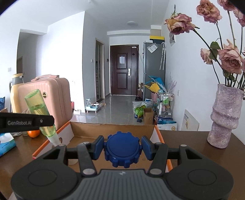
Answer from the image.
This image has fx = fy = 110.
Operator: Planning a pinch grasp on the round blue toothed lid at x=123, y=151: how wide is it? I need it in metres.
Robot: Around 0.041 m, I'd say.
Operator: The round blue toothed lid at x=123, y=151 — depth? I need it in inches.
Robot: The round blue toothed lid at x=123, y=151 sits about 4.4 in away.
